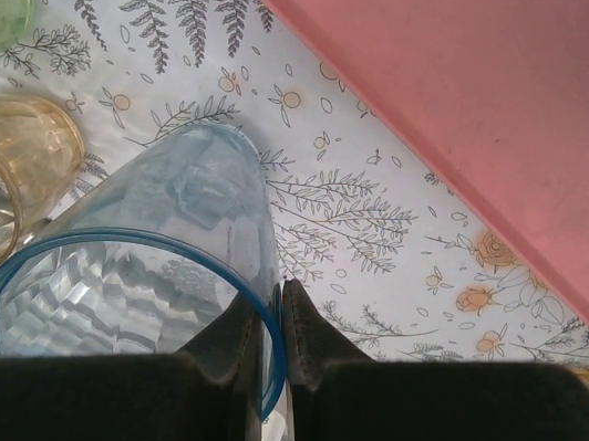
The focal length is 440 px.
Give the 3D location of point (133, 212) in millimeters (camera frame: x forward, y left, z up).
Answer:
(117, 44, 2)

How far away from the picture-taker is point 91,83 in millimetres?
221

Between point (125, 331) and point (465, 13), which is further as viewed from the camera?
point (465, 13)

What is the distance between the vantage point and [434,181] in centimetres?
23.8

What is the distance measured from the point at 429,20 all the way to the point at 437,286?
0.150 meters

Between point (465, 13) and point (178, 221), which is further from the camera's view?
point (465, 13)

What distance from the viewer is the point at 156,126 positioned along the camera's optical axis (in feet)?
0.756

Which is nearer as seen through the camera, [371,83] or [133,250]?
[133,250]

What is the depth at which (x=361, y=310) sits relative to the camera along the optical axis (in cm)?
27.6

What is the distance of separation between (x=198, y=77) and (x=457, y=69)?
0.126 m

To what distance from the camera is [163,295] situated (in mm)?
167

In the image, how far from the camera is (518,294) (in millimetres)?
267

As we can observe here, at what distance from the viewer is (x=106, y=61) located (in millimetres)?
217

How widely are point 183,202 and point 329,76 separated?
0.117 meters

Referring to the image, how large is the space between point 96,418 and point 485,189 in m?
0.238

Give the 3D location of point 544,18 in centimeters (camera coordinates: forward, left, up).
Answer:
(20.1, -11.3, 9.1)

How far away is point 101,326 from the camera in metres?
0.152
